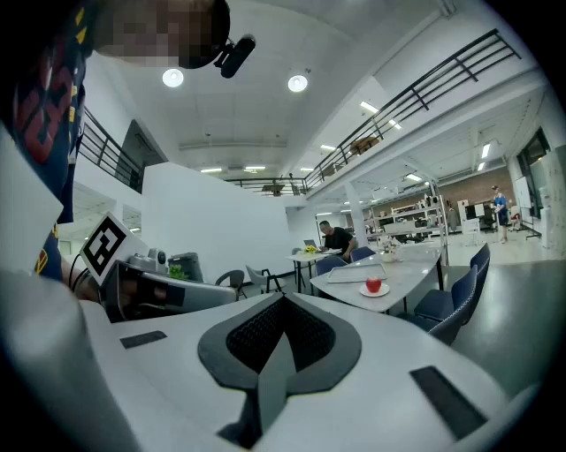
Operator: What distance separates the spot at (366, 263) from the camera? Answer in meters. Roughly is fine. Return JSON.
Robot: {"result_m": 1.06}
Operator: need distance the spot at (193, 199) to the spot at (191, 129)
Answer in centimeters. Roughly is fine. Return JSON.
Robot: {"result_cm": 366}
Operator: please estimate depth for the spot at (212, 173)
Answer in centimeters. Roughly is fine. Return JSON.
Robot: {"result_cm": 627}
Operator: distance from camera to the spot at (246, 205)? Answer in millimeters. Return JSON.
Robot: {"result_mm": 3379}
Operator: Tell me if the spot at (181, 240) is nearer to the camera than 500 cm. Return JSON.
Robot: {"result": true}
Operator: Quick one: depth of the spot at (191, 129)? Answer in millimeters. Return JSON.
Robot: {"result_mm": 3853}
